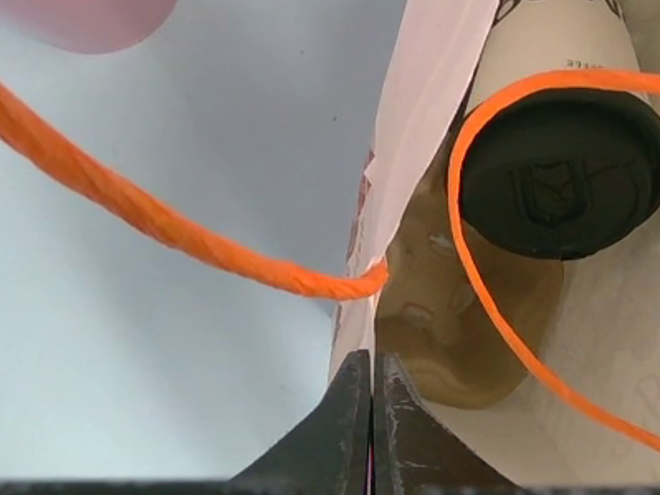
How far am I from the spot at pixel (561, 25), measured at the fingertips? (in mm) -> About 193 mm
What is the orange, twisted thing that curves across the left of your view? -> It is a cord that looks like a bag's handle.
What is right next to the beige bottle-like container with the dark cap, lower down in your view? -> A translucent brownish object is next to it, just below its dark cap in the view.
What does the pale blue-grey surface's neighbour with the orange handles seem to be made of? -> It seems to be made of paper.
